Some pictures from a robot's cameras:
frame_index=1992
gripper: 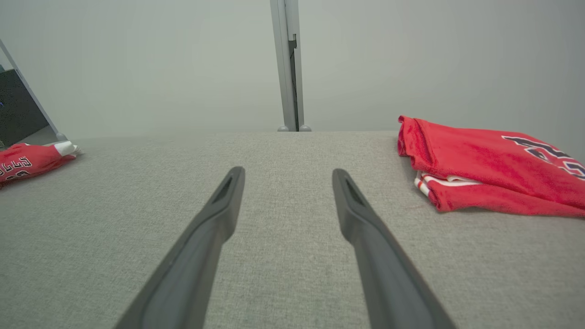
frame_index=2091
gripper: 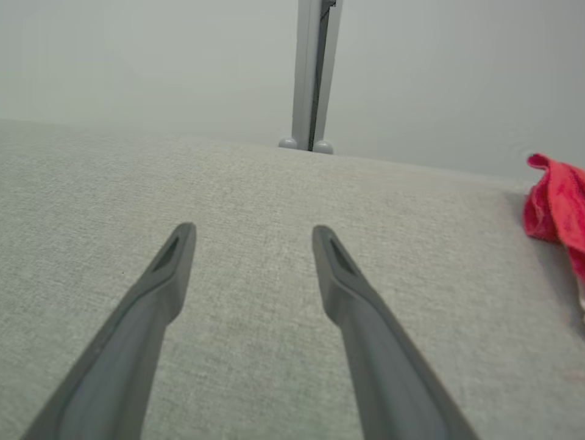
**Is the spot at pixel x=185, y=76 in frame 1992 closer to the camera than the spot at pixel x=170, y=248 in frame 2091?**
No

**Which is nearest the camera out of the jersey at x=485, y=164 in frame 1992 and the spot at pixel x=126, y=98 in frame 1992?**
jersey at x=485, y=164 in frame 1992

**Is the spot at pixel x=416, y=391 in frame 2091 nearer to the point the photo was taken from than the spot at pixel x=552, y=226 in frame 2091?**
Yes

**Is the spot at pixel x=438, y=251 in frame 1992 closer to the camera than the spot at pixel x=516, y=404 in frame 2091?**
No

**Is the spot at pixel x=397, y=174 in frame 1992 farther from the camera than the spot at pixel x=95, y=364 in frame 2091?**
Yes

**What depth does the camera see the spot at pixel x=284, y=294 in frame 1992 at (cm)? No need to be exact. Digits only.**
17

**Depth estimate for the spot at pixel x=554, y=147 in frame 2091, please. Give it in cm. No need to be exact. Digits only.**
52

